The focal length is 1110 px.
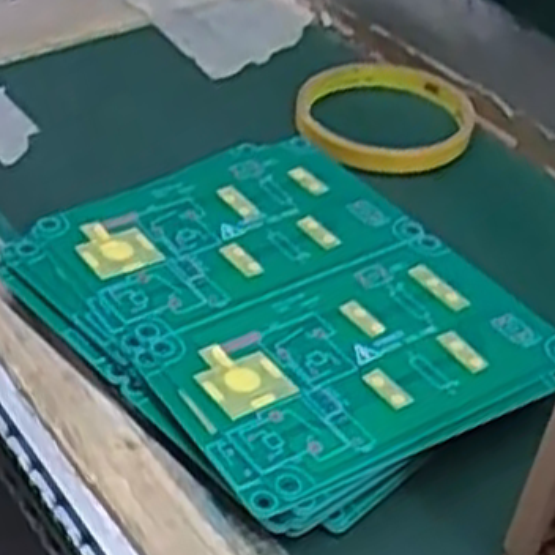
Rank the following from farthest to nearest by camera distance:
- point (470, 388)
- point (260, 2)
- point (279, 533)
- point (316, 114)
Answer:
point (260, 2) > point (316, 114) > point (470, 388) > point (279, 533)

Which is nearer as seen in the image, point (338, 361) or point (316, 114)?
point (338, 361)

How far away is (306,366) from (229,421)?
39mm

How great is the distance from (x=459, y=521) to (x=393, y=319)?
0.08m

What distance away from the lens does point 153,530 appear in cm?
35.7

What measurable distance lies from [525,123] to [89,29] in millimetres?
239

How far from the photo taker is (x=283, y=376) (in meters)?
0.39

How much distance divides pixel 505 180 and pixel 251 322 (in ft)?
0.61

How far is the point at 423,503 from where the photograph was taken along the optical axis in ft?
1.23

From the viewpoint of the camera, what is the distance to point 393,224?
46.1 centimetres

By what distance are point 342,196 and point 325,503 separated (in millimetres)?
161

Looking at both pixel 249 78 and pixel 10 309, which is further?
pixel 249 78

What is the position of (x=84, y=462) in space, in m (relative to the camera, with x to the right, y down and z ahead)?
(-0.067, 0.064, 0.380)

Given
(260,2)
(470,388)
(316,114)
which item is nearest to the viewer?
(470,388)

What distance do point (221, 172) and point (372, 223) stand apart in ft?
0.22

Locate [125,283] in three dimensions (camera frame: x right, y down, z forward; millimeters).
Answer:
(-57, 2, 417)

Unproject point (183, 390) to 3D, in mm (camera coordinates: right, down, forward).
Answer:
(-32, 38, 378)

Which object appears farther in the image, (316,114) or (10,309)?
(316,114)

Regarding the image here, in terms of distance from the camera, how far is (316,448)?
363 mm

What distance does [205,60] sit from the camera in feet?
1.97

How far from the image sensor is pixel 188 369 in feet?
1.26

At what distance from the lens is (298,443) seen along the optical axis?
36.3 centimetres

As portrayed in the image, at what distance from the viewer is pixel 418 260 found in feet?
1.46
